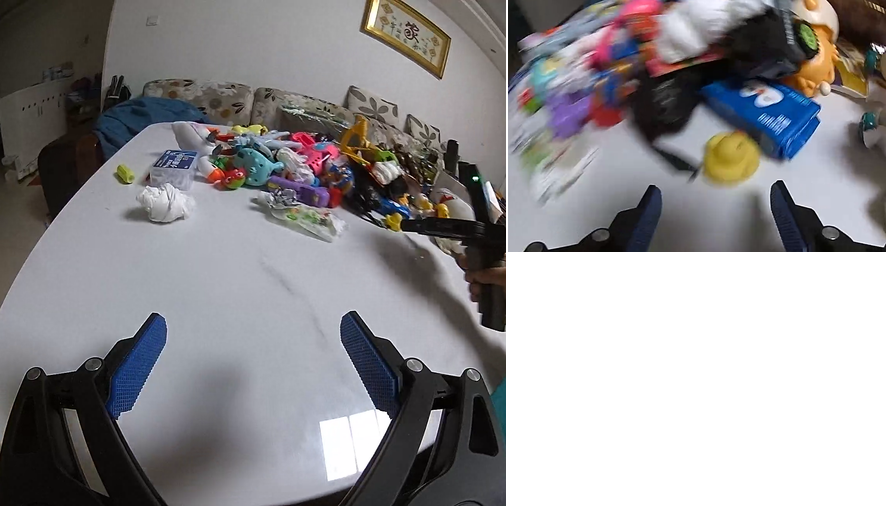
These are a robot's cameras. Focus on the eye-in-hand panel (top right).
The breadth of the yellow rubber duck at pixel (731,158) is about 4 centimeters.
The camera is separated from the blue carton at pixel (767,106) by 15 centimeters.
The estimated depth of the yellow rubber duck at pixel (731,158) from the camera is 14 centimeters.
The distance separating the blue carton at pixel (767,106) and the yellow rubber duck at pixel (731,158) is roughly 4 centimeters.
